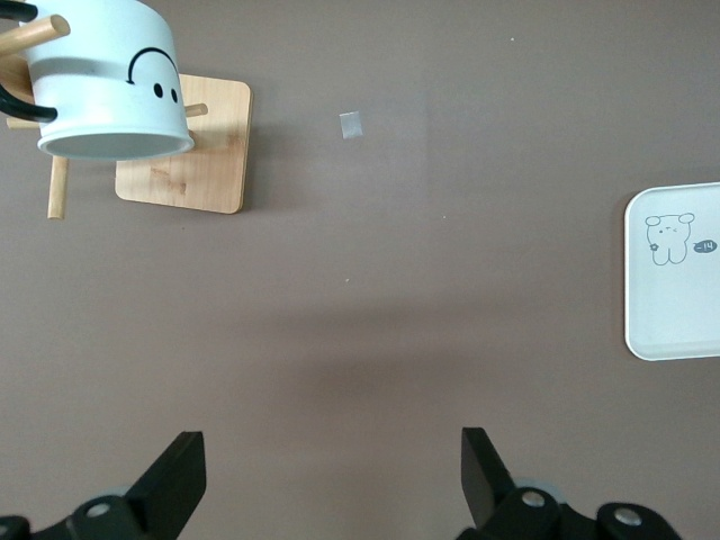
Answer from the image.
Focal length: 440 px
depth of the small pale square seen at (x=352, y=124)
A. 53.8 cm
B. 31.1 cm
A.

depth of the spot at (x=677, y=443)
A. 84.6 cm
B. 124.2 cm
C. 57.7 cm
C.

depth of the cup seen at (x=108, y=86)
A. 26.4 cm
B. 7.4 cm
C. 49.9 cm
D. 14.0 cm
A.

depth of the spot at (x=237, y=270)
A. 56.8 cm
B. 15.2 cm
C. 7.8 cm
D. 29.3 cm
A.

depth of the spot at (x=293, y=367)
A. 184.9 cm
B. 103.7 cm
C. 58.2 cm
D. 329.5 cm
C.

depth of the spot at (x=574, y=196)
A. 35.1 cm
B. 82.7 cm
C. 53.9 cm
C.

